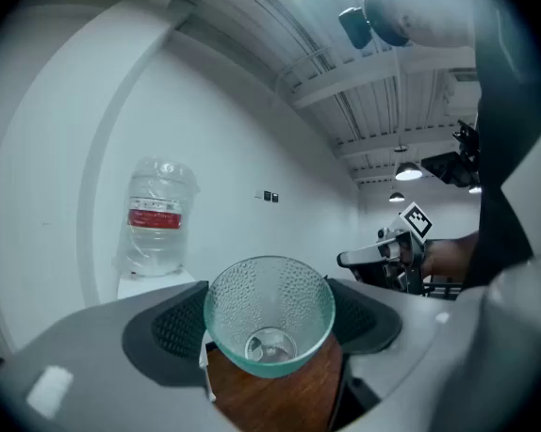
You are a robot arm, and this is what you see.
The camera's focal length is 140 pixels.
**Is point (x=328, y=245) nearer to the point the photo was taken from than point (x=186, y=171)? Write 1 for yes and 0 for no.**
0

**What's the distance from my viewpoint to point (x=283, y=131)? Measure in m. Number only.**
1.69

**I'd like to know the distance between point (x=283, y=131) and point (x=251, y=160). Measure in m. Number only.**
0.77

**Which of these two is further from the camera: point (x=265, y=156), point (x=221, y=173)?**
point (x=265, y=156)

**I want to know how far point (x=251, y=160) is from the camera. Measure in m. Number only.**
1.32

**Please report the distance between the lens and point (x=255, y=189). Measure in m. Number only.**
1.36

**What distance separates point (x=221, y=173) from point (x=265, y=156)? Measure in m. Number only.**
0.58

